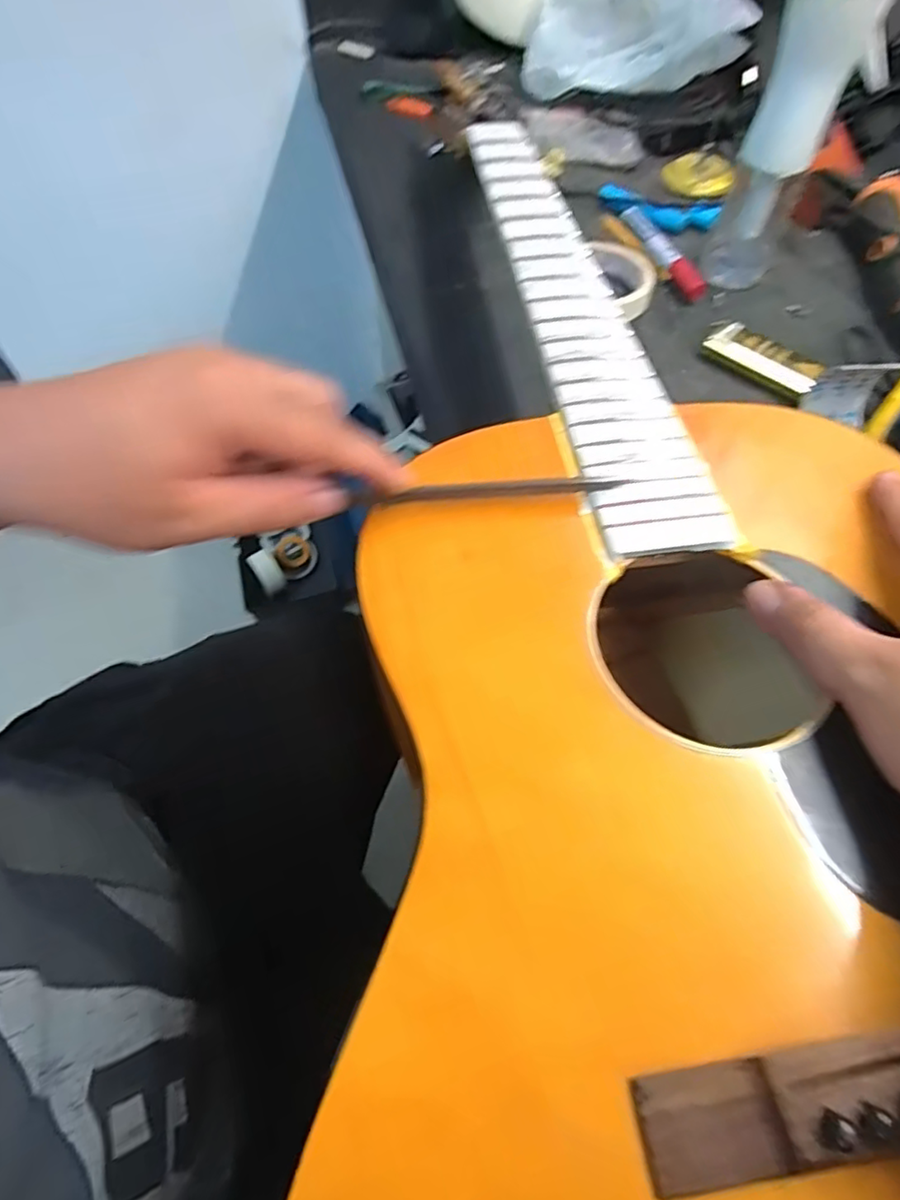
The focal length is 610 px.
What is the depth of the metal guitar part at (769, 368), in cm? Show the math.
Edges: (708, 334), (812, 387)
Real size across the view ≈ 9.1 cm
Size in the image = √((812 - 708)² + (387 - 334)²) = 117 px
Depth = focal length · real size / size in the image = 610 · 9.1 / 117 = 47.4 cm
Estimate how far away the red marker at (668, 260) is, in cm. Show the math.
Edges: (629, 207), (701, 298)
Real size across the view ≈ 10.4 cm
Size in the image = √((701 - 629)² + (298 - 207)²) = 116 px
Depth = focal length · real size / size in the image = 610 · 10.4 / 116 = 54.7 cm
